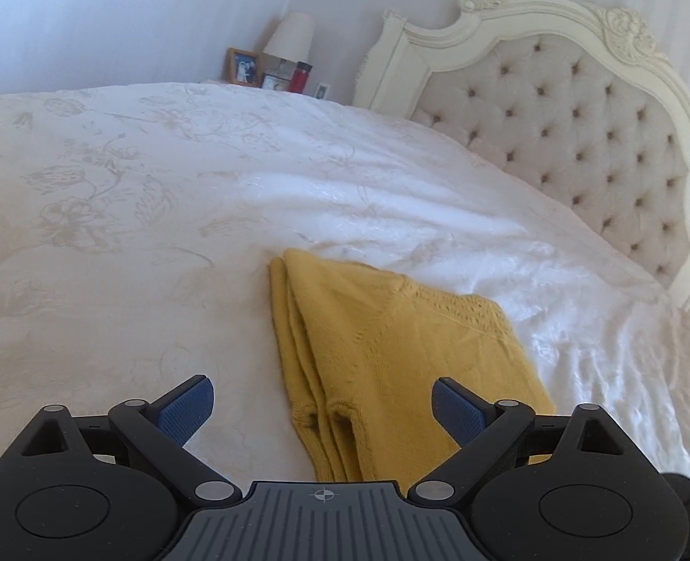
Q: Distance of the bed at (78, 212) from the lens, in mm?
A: Approx. 226 mm
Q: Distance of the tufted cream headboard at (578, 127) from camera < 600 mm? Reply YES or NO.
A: NO
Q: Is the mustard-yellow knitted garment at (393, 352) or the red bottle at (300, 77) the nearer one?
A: The mustard-yellow knitted garment
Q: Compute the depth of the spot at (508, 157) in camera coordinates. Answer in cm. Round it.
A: Approx. 126 cm
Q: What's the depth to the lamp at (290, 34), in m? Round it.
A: Approx. 1.33 m
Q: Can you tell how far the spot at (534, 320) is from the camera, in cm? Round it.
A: Approx. 42 cm
